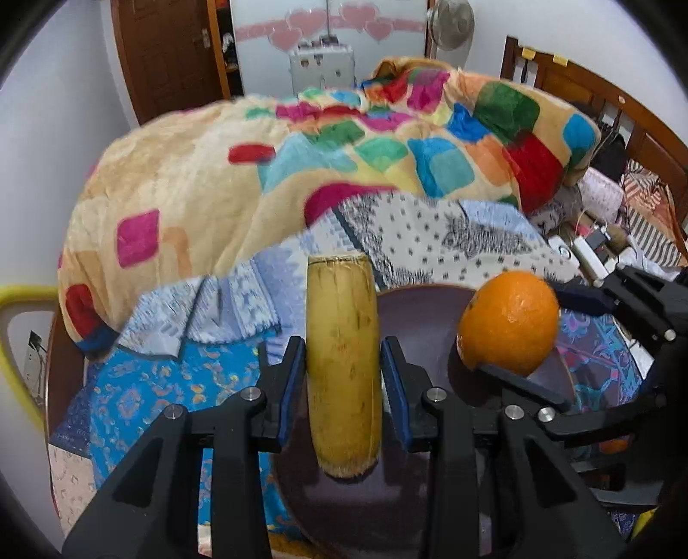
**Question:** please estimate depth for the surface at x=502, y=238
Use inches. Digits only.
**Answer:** 9.5

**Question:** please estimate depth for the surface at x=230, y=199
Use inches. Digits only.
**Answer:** 13.0

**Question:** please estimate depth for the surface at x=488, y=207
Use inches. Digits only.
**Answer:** 14.9

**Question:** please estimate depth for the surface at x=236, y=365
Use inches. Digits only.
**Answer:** 6.6

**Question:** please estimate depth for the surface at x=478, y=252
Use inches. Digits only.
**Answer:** 9.2

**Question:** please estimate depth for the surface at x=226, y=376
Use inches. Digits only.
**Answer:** 6.3

